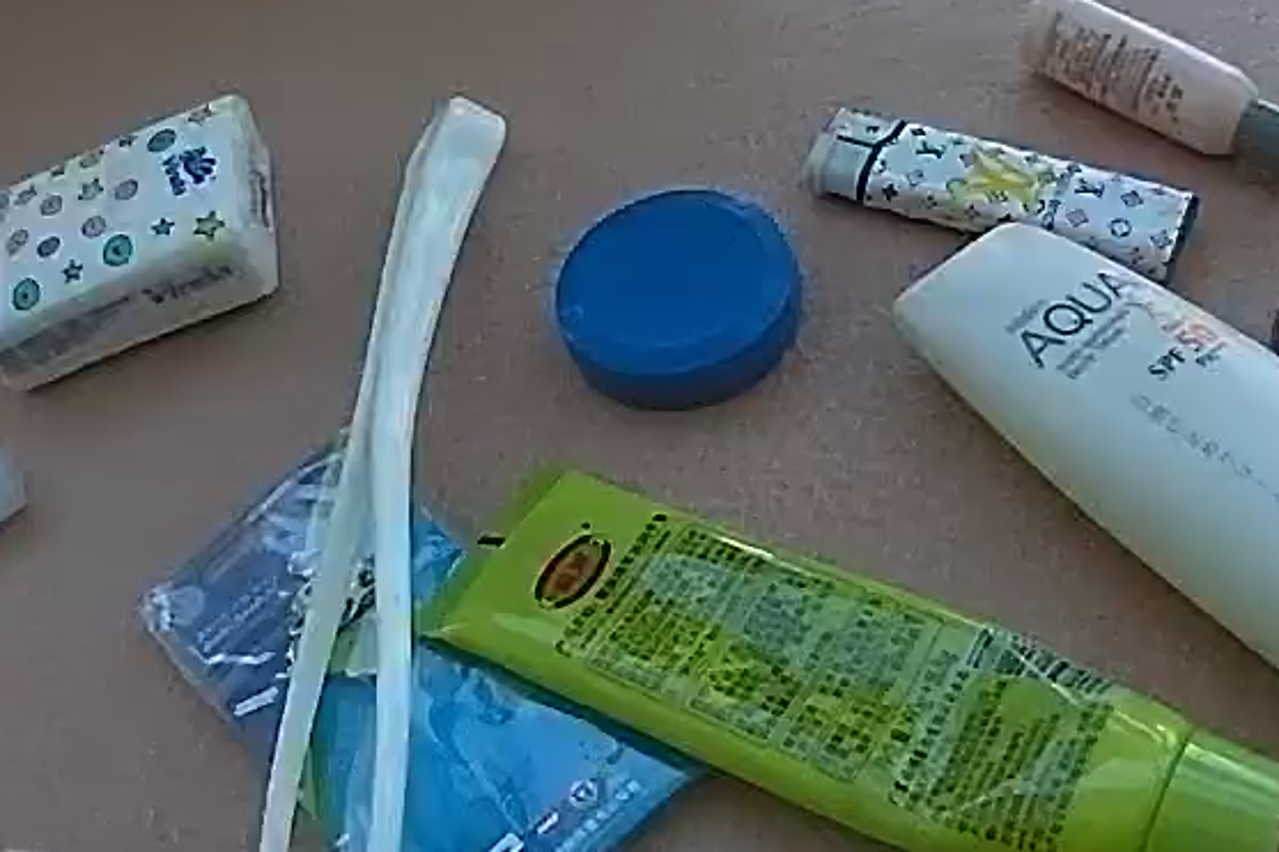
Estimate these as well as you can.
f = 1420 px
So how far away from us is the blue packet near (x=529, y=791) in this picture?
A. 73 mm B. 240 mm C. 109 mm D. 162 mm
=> B
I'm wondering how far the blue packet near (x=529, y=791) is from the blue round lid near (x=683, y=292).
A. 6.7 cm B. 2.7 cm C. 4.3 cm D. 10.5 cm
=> D
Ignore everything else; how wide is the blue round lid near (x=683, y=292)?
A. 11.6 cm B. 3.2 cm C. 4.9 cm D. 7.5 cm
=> C
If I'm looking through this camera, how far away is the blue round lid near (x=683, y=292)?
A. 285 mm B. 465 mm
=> A
